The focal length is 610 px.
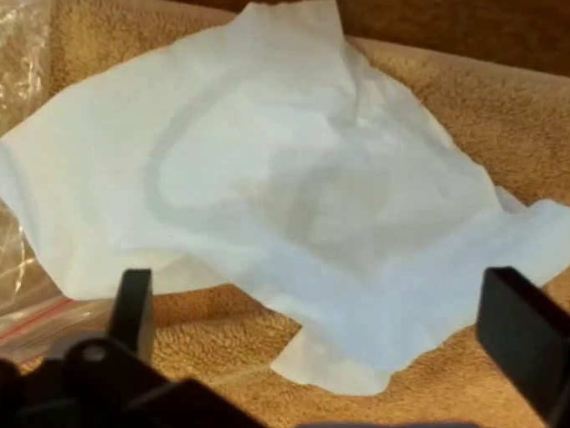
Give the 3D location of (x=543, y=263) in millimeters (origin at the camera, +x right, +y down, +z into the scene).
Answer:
(88, 17, 226)

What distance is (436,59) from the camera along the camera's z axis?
0.820 feet

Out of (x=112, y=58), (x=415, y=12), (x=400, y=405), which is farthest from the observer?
(x=400, y=405)

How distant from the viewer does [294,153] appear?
20.6 cm

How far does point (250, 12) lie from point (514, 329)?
0.12 meters

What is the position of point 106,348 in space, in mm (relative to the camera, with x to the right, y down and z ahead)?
(-34, 26, 114)

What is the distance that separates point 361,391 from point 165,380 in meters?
0.16

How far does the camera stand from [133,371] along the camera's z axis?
0.11 meters

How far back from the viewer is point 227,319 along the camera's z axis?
26.3 cm

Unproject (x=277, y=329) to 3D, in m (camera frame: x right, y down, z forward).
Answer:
(-0.004, 0.049, 0.263)

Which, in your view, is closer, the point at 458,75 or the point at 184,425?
the point at 184,425

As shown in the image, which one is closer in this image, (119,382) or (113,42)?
(119,382)

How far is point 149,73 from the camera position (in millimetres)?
197

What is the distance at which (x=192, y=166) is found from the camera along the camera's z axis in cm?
20.0

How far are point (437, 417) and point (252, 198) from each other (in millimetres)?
176

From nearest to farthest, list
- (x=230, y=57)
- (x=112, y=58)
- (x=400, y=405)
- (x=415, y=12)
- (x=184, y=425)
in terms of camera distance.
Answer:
(x=184, y=425) < (x=230, y=57) < (x=112, y=58) < (x=415, y=12) < (x=400, y=405)

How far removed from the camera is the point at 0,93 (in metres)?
0.21

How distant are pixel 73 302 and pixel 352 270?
0.11m

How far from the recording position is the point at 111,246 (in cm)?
20.5

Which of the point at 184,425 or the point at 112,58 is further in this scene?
the point at 112,58

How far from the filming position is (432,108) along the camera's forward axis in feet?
0.84

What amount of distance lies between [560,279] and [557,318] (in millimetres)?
178

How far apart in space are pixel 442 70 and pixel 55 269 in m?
0.17
